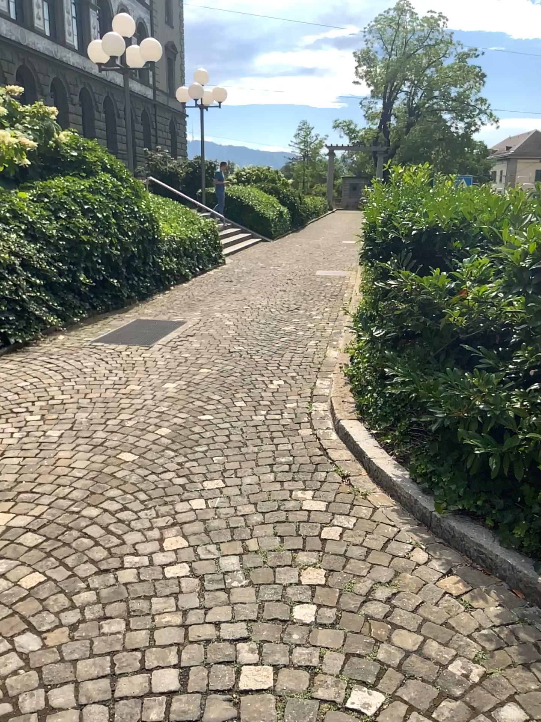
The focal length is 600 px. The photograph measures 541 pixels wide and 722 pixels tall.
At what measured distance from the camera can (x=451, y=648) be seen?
6.37 feet

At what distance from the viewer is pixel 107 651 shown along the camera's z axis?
1.94 metres

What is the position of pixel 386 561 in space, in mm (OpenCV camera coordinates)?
(472, 841, 2426)

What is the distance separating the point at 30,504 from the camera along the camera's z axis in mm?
2889

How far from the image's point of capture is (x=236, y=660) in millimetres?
1896

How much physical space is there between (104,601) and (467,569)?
4.57 ft

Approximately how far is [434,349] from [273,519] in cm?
128

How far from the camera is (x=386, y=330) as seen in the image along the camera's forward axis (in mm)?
3811

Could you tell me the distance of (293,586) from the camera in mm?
2271

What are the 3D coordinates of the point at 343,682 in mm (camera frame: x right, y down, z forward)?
(225, 994, 1812)

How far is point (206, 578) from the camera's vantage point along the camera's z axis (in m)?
2.34

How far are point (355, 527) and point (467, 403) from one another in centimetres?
77

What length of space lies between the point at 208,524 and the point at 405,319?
1723 mm

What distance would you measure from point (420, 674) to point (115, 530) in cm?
144

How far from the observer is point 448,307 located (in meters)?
3.05

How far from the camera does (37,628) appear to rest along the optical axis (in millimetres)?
2033

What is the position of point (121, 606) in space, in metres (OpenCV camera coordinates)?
(-0.53, 0.91, 2.16)
